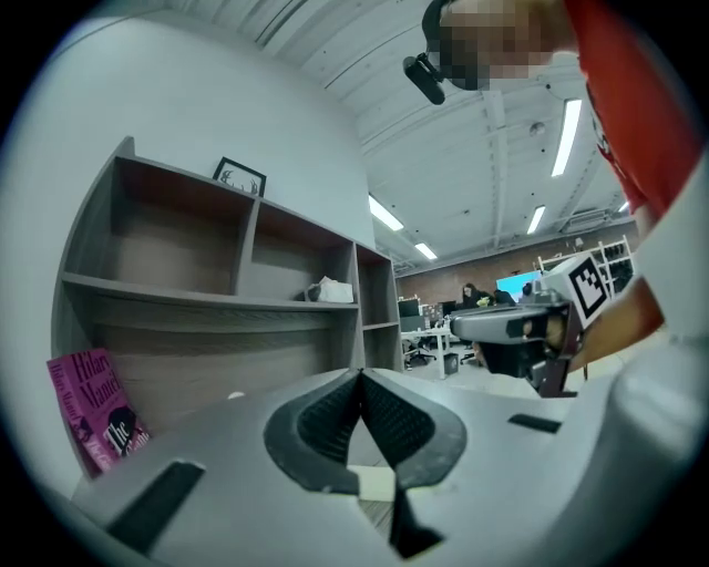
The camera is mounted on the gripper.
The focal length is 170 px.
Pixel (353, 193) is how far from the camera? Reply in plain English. 0.855 metres, roughly.
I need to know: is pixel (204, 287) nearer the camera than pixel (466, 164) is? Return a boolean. True
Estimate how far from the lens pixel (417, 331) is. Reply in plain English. Around 2.450 metres.
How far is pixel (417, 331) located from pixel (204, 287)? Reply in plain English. Estimated: 2.619 metres.
